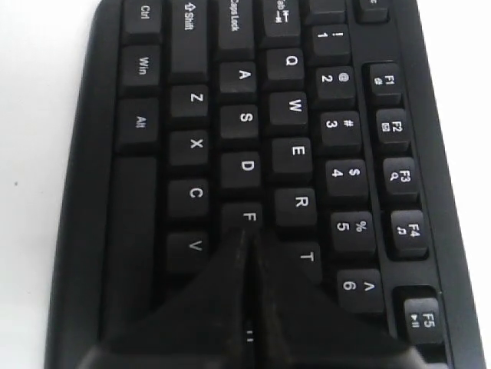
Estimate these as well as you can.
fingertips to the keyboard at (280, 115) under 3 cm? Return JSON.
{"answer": false}
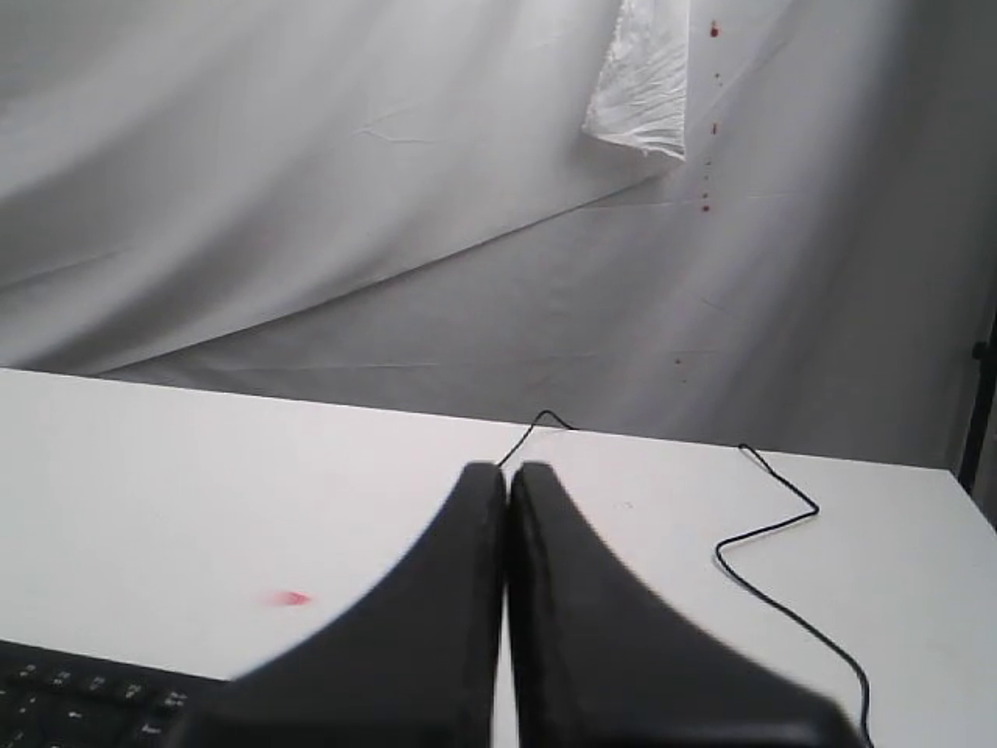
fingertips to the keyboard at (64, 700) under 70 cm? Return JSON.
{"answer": true}
